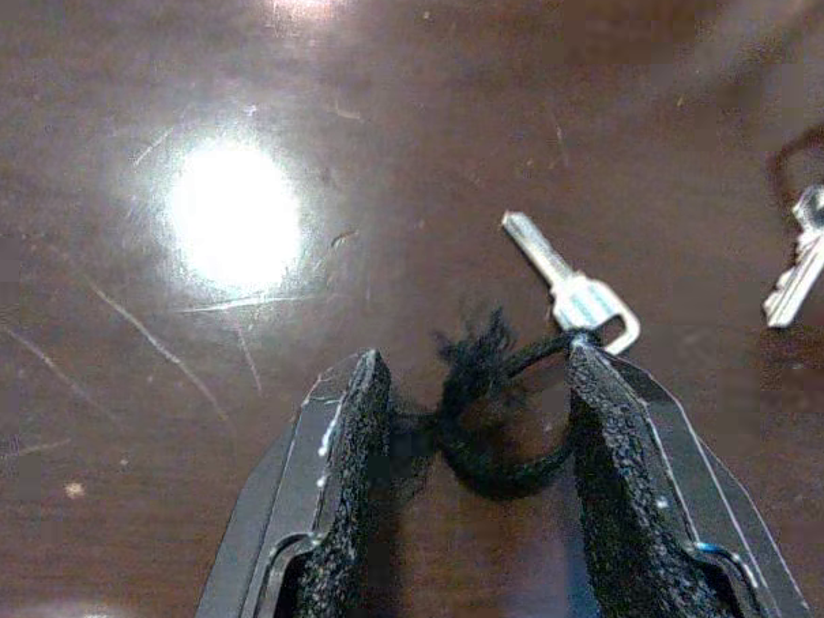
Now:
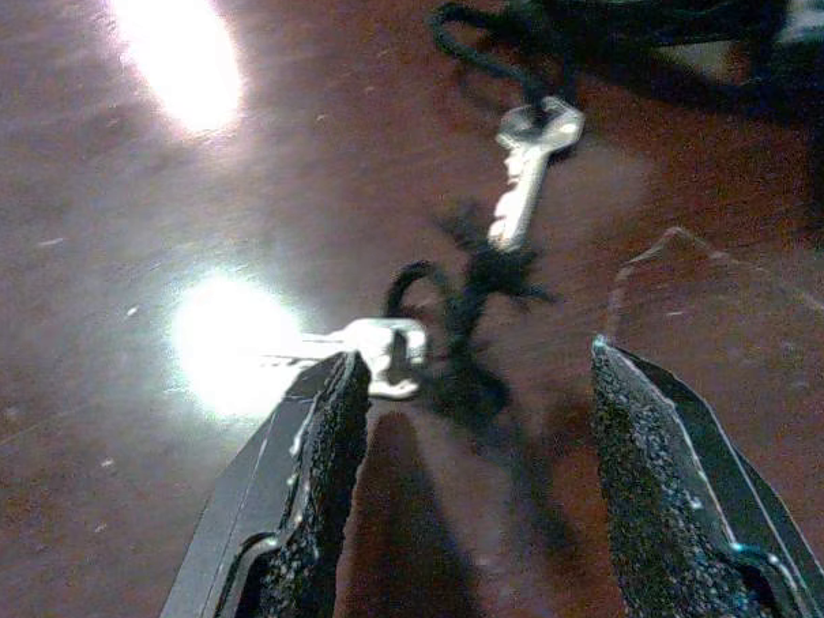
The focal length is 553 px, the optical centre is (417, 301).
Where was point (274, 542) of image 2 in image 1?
on the gripper
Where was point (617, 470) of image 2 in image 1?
on the gripper
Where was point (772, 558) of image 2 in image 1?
on the gripper
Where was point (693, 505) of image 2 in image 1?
on the gripper
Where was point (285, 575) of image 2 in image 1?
on the gripper
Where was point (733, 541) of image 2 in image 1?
on the gripper
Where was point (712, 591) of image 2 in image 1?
on the gripper
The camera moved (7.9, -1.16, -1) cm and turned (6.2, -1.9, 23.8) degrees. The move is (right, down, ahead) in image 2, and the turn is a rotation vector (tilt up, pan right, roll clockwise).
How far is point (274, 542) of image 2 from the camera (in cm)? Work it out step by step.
In image 1: it moves with the camera, so can't triangulate
Estimated depth ≈ 6.6 cm
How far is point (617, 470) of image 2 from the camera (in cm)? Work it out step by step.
In image 1: it moves with the camera, so can't triangulate
Estimated depth ≈ 9.2 cm
